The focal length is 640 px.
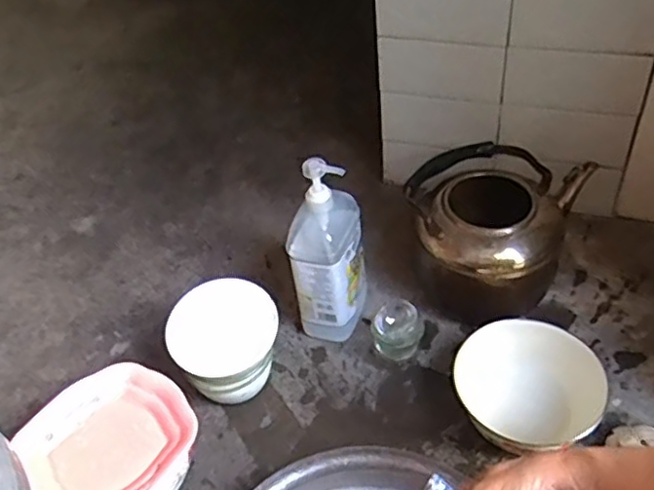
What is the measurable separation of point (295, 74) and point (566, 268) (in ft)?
2.61

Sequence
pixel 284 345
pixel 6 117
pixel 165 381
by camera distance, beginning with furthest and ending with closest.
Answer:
1. pixel 6 117
2. pixel 284 345
3. pixel 165 381

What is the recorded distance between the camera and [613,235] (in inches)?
41.16

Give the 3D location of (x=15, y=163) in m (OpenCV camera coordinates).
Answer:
(-0.666, -0.175, 1.358)

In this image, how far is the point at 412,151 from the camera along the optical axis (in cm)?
111.2

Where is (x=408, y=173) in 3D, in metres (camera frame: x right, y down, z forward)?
(0.148, -0.129, 1.149)

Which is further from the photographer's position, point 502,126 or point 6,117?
point 6,117

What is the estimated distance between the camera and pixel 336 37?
156.8 centimetres

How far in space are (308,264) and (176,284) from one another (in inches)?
12.31

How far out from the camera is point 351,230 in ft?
2.84

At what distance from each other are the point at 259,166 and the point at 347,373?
1.771 ft

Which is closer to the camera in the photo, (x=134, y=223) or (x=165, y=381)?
(x=165, y=381)

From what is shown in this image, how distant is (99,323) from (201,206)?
11.82 inches

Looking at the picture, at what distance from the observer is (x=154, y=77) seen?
5.274 ft

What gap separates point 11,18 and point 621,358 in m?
1.82

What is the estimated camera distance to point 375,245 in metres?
1.12

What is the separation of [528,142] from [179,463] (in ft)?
2.32

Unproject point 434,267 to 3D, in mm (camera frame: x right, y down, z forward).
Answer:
(159, 33, 943)

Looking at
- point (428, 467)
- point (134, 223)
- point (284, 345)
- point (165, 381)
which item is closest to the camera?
point (428, 467)

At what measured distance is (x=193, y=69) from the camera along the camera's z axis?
161.3cm

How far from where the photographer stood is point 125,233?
1.16 metres

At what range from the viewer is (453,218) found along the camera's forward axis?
0.86m
